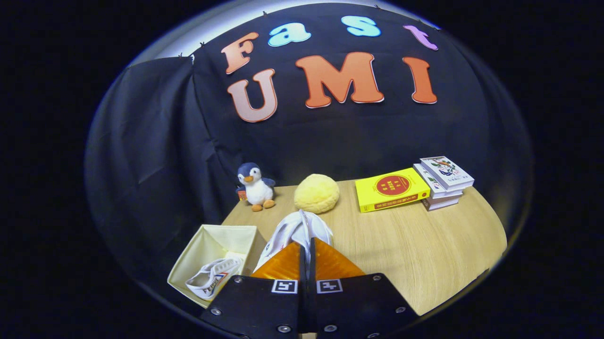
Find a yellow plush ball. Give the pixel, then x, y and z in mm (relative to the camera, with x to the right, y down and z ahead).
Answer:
(317, 193), at (32, 65, 493)

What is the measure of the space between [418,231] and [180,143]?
3.936 feet

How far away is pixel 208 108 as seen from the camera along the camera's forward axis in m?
0.725

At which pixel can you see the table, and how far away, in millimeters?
(424, 245), 286 millimeters

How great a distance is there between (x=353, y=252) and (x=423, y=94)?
780 mm

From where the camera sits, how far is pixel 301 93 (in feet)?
1.978

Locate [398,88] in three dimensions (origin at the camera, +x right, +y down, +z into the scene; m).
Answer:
(0.394, -0.437, 0.480)

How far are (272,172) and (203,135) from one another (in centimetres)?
52.3

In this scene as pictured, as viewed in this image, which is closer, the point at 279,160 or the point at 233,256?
the point at 233,256

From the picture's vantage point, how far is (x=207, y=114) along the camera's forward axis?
746 mm

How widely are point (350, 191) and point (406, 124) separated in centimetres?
44.2

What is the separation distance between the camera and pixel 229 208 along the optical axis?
977 mm

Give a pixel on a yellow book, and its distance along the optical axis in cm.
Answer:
[392, 189], 47.5 cm

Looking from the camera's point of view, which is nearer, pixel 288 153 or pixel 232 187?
pixel 288 153

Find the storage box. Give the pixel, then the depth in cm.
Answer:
[208,245], 32.3 cm

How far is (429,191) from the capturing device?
1.312 feet

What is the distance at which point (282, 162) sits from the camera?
2.725 ft

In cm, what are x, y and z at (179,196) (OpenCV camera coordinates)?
(-74.4, 14.0, 66.6)

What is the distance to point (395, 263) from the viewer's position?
0.909 feet

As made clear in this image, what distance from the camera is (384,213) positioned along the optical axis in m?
0.448

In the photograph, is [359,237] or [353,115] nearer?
[359,237]

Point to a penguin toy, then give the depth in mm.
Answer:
(255, 186), 595 mm

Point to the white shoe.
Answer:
(297,231)
